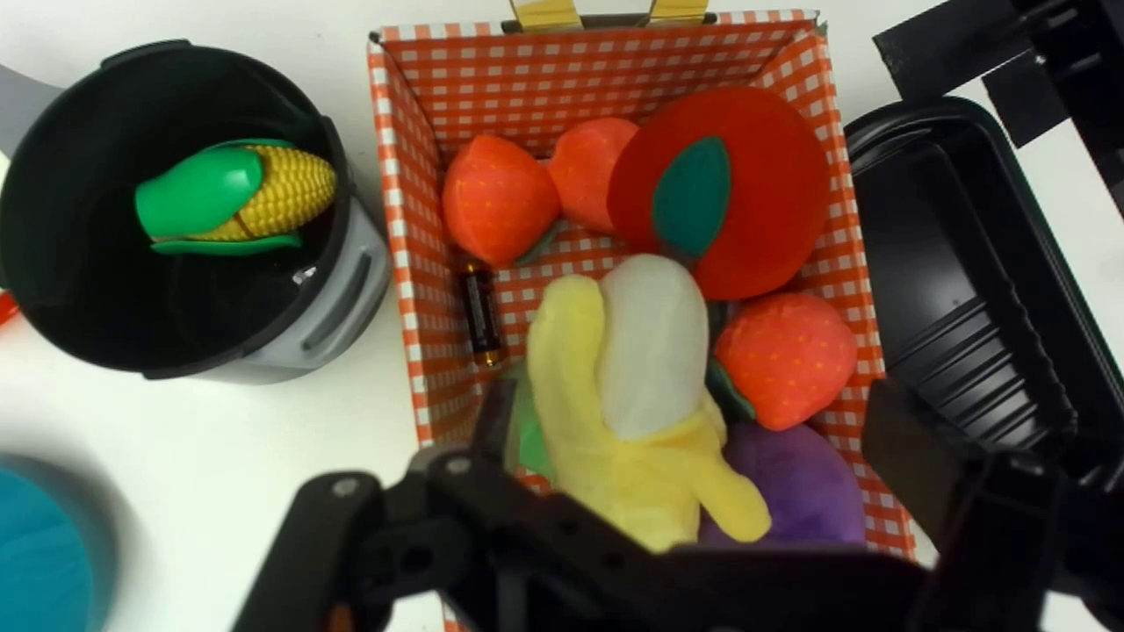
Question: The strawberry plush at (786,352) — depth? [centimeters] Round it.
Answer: About 23cm.

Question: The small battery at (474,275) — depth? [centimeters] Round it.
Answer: About 30cm.

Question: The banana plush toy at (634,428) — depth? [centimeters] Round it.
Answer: About 20cm.

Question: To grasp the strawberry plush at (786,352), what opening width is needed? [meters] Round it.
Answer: Approximately 0.05m.

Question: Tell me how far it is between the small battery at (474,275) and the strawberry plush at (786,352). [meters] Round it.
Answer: About 0.14m.

